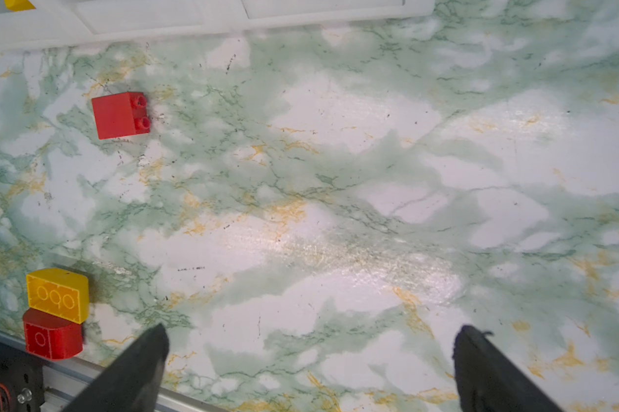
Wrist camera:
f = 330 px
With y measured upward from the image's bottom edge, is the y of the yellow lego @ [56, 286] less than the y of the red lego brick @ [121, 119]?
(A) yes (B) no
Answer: A
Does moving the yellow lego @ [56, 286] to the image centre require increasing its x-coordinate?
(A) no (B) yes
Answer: B
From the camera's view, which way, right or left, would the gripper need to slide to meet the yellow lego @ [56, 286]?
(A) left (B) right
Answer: A
